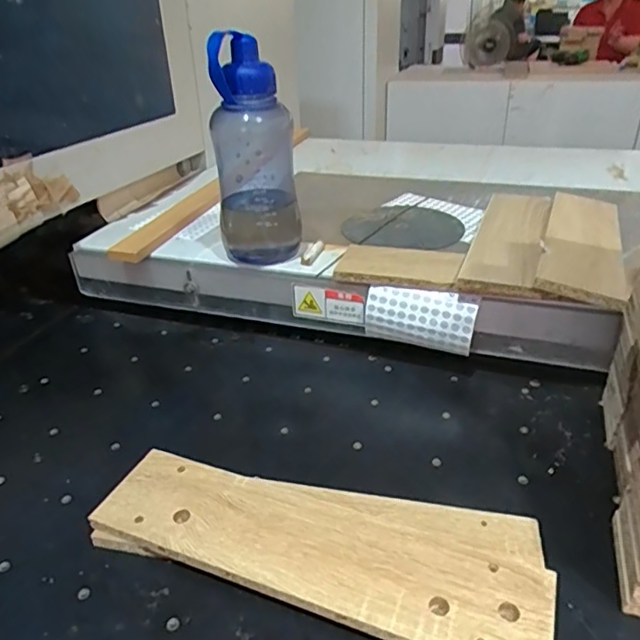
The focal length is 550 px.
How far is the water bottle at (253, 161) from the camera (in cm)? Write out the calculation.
Edges: (242, 32), (260, 264)
Physical span: about 31.1 cm
Span in pixels = sqrt((260 - 242)^2 + (264 - 32)^2) = 233 px
Depth = focal length * physical span / span in pixels = 550 * 31.1 / 233 = 73.4 cm
